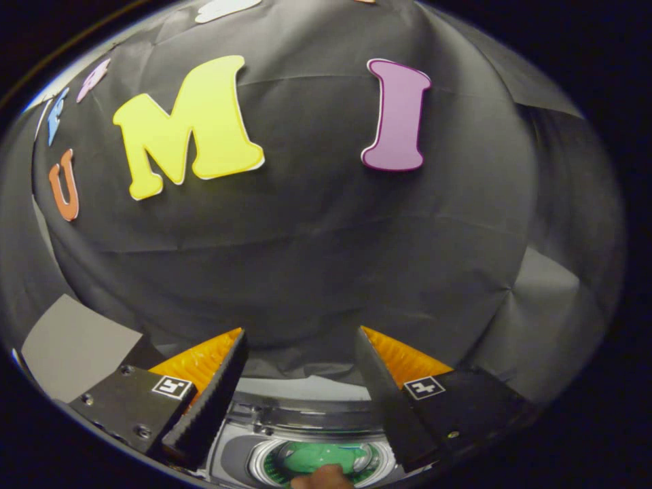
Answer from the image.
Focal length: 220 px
farther from camera (the point at (274, 183) vs the black cloth wall at (306, 258)) - the black cloth wall at (306, 258)
the black cloth wall at (306, 258) ↔ the point at (343, 268) distance - 9 centimeters
the point at (343, 268) camera range - 51 centimeters
3D distance between the point at (297, 102) and the point at (142, 227) - 50 centimeters
nearest to cam (the point at (297, 102)|the point at (142, 227)) - the point at (297, 102)
the point at (389, 237)/the point at (176, 316) farther from lens - the point at (176, 316)
